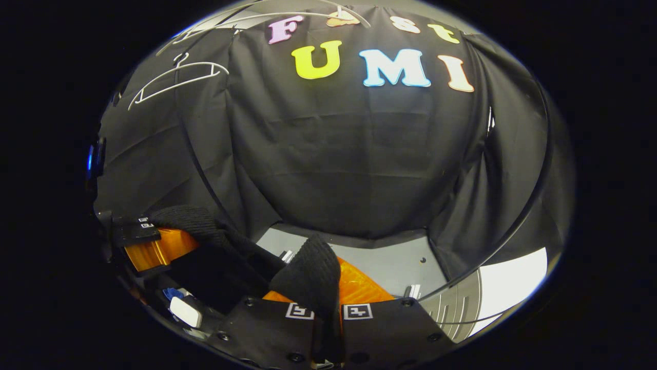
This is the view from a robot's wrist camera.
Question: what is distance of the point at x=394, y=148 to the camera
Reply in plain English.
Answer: It's 76.0 cm away.

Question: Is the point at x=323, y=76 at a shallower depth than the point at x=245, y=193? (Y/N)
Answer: Y

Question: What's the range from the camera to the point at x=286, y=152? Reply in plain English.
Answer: Maybe 91.0 cm.

